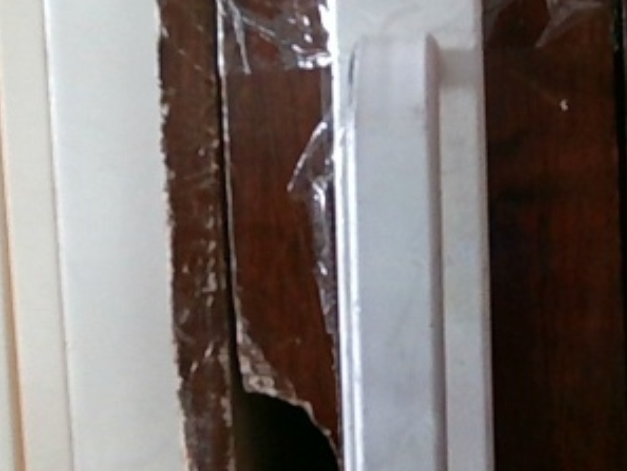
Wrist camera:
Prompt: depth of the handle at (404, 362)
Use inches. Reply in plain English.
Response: 5.9 inches or so.

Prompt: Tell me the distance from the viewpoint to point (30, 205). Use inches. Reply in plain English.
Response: I'd say 8.0 inches.

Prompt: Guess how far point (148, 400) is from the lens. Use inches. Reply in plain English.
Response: 7.8 inches from the camera.

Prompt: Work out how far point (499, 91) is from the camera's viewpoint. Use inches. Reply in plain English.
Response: 6.5 inches or so.

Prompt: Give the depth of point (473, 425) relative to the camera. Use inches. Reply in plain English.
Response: It's roughly 6.1 inches from the lens.

